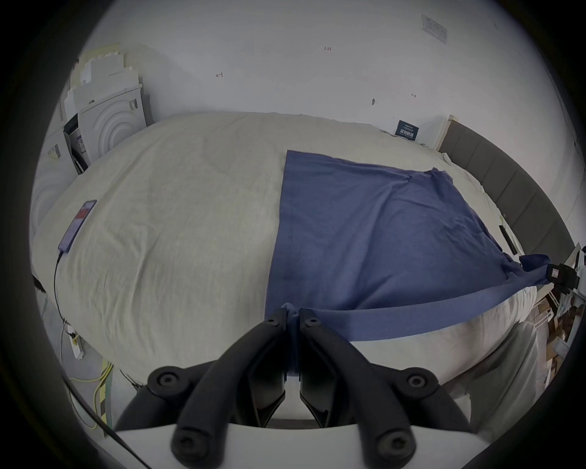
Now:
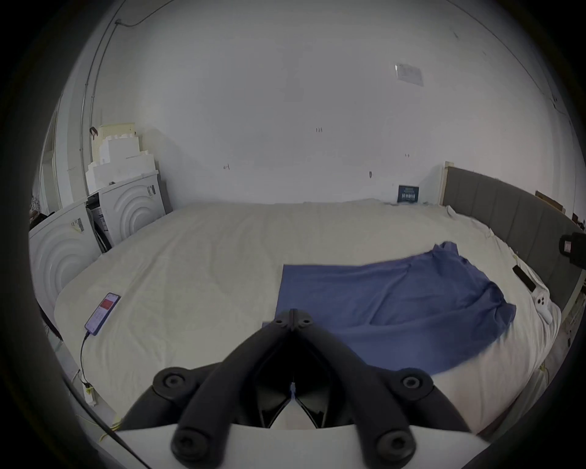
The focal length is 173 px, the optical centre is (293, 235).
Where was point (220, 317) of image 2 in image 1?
[216, 192]
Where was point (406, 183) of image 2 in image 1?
[407, 121]
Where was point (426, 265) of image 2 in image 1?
[425, 181]
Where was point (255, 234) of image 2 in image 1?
[251, 129]
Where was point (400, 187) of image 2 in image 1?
[400, 122]
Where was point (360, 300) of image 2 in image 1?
[368, 189]
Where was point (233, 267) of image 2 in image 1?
[229, 151]
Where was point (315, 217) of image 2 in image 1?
[314, 124]
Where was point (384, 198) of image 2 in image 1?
[383, 128]
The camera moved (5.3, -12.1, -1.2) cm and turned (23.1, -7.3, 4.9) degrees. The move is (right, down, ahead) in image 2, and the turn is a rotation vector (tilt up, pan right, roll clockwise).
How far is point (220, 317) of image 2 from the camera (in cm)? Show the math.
Same point in image 1: (216, 192)
Lens distortion: too large to triangulate
Depth by eye: about 32.1 cm
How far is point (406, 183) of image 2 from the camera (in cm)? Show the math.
Same point in image 1: (407, 121)
Lens distortion: too large to triangulate
Depth by eye: about 101.9 cm
